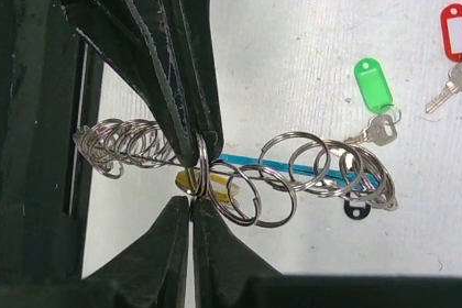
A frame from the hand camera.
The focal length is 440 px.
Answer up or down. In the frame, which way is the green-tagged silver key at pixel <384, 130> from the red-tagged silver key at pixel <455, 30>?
Down.
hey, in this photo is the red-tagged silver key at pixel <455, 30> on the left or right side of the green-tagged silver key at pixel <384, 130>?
Right.
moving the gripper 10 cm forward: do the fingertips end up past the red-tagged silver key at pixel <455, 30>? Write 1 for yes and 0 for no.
0
